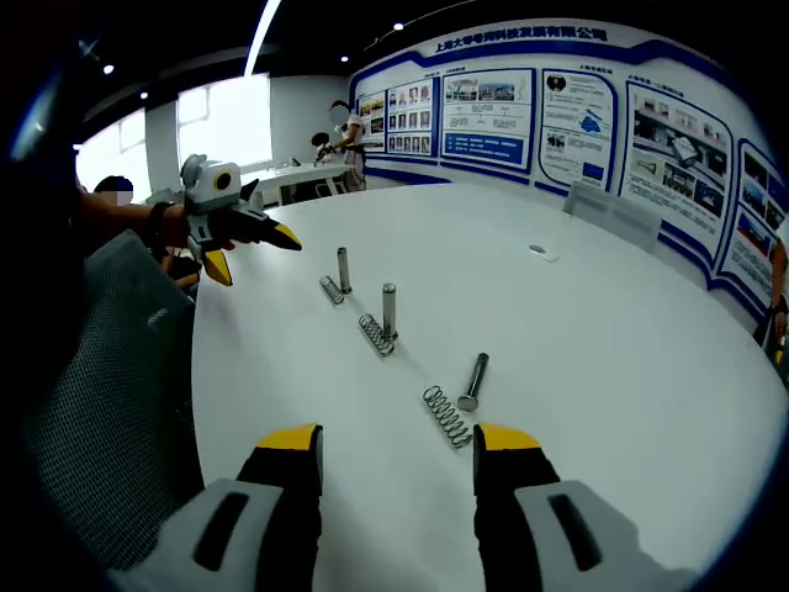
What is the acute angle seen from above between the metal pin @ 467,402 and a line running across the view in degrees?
65
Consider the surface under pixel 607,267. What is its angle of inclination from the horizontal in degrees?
0
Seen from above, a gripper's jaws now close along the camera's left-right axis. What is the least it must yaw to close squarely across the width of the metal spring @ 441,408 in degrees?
23
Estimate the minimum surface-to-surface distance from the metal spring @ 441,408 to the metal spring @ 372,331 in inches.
2.1
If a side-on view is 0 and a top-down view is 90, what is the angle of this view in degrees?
33
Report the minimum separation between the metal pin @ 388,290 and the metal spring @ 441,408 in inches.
2.6
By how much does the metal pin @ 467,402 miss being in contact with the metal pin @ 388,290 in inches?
3.2
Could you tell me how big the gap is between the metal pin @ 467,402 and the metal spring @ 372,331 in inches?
3.0
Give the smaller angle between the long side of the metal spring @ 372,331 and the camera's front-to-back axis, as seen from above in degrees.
30
